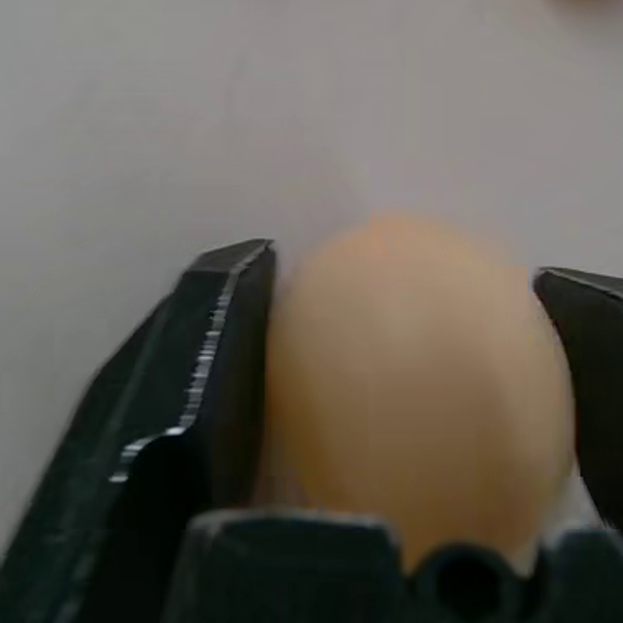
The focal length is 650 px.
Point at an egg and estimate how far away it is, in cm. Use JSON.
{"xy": [423, 405], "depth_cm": 7.4}
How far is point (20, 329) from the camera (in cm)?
8.8
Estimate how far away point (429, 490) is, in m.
0.072
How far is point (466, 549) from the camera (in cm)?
6.2
